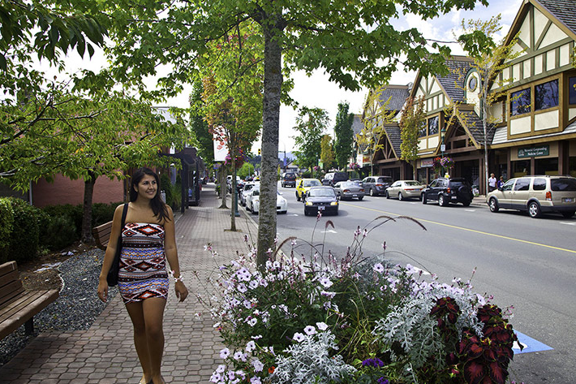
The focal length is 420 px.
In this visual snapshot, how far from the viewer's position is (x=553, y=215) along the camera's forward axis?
18.7 metres

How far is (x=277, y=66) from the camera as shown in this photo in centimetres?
571

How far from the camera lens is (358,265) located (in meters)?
4.78

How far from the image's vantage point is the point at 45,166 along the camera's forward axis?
5961mm

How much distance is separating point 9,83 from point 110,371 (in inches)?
142

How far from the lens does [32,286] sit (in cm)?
684

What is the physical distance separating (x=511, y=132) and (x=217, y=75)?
25.2 m

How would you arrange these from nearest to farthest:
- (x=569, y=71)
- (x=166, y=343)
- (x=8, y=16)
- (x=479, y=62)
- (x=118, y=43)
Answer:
(x=8, y=16)
(x=166, y=343)
(x=118, y=43)
(x=569, y=71)
(x=479, y=62)

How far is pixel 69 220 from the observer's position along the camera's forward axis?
1047 centimetres

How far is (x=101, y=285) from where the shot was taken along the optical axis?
3.55 m

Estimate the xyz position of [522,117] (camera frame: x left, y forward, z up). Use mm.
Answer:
(-14706, 26392, 4682)

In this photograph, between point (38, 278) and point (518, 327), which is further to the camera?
point (38, 278)

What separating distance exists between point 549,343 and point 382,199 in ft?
95.5

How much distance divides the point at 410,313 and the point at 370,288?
89cm

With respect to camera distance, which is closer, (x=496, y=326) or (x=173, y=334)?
(x=496, y=326)

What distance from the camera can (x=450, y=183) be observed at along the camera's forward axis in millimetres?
25148

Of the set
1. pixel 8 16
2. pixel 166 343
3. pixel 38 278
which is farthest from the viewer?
pixel 38 278

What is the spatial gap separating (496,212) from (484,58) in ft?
41.5

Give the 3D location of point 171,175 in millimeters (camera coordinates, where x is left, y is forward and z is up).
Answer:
(8702, 31820, 1205)

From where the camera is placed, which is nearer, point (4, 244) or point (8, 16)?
point (8, 16)

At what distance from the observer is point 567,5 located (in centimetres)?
2435

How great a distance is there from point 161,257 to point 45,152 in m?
3.56

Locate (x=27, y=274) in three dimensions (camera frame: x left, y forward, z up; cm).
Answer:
(472, 770, -150)
